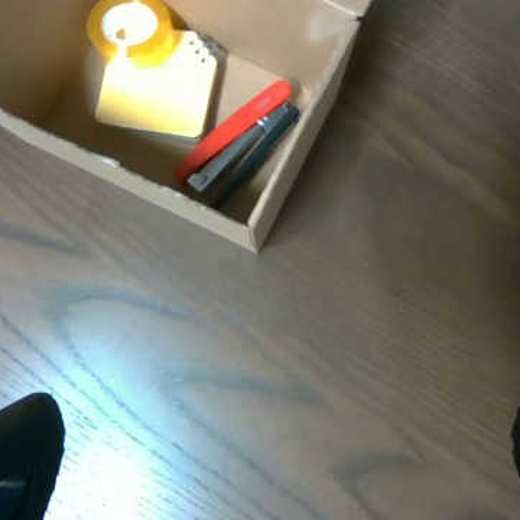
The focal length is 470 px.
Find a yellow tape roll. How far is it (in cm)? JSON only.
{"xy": [132, 31], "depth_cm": 33.2}
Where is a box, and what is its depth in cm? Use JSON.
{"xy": [16, 62], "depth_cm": 29.2}
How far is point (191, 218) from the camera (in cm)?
32.0
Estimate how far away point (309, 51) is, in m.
0.307
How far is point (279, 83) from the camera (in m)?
0.330
